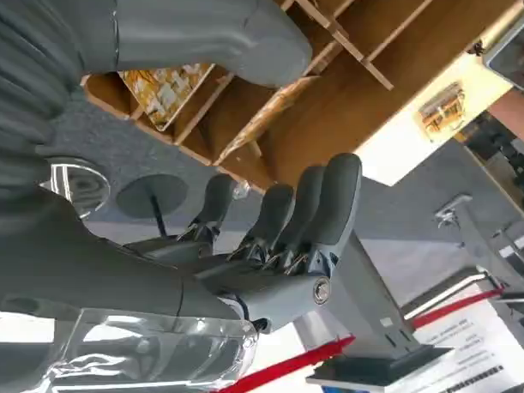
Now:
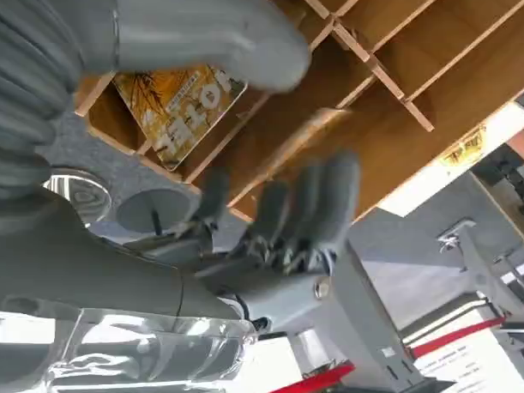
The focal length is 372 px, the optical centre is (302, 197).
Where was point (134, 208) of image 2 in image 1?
[133, 193]
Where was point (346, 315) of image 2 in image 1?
[345, 289]
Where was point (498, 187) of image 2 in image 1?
[493, 161]
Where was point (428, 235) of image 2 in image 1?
[425, 211]
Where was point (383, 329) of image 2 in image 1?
[382, 303]
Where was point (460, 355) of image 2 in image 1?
[462, 328]
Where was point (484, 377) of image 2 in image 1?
[485, 348]
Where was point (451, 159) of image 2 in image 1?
[432, 127]
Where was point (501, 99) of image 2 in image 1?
[450, 57]
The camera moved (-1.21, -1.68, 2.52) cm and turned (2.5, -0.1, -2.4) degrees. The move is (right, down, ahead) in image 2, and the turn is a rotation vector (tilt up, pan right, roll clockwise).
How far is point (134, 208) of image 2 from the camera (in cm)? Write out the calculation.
Match in image 1: (133, 193)
Lens distortion: small
Without the rotation = (133, 193) rotated by (-2.5, 0.1, 2.4) degrees = (134, 202)
Disparity in y = 202 − 208 = -6 px, too small to triangulate
Depth by eye ≈ 145.3 cm
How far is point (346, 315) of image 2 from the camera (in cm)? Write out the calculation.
Match in image 1: (345, 289)
Lens distortion: small
Without the rotation = (345, 289) rotated by (-2.5, 0.1, 2.4) degrees = (342, 308)
Disparity in y = 308 − 315 = -7 px, too small to triangulate
Depth by eye ≈ 129.3 cm
